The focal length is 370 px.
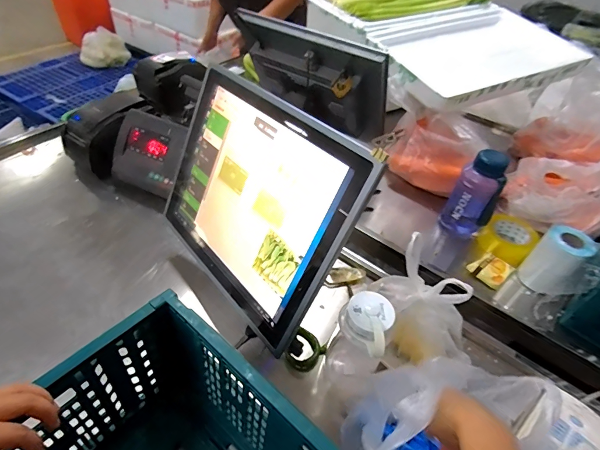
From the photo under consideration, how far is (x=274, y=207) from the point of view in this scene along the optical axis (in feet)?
1.81

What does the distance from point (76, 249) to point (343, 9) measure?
1024 mm

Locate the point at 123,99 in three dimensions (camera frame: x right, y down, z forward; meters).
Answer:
(-0.460, -0.327, 0.923)

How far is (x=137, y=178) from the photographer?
0.89 metres

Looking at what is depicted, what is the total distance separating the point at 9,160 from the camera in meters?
0.98

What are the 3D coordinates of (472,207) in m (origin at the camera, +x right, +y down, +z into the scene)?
(0.393, -0.040, 0.867)

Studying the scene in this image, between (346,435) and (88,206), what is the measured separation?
0.77 m

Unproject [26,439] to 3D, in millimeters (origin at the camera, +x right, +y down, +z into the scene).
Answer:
(-237, 186, 302)

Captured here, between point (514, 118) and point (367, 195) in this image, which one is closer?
point (367, 195)

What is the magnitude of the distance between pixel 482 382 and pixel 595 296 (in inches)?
15.17

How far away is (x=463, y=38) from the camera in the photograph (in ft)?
3.79

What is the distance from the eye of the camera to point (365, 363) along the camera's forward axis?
64.5 cm

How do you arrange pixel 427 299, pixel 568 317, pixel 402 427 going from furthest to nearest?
pixel 568 317, pixel 427 299, pixel 402 427

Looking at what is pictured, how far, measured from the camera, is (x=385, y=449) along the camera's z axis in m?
0.36

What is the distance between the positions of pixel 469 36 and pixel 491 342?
0.94 meters

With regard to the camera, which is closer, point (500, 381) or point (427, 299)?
point (500, 381)

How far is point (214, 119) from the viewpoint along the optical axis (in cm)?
64.1

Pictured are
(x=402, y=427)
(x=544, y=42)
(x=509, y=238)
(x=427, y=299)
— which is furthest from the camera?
(x=544, y=42)

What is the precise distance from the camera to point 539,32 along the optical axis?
123.8 centimetres

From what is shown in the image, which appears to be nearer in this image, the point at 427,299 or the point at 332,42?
the point at 427,299

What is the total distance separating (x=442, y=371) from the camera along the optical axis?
1.619 ft

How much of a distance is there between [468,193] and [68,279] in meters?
0.89

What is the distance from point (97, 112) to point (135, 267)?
45.4cm
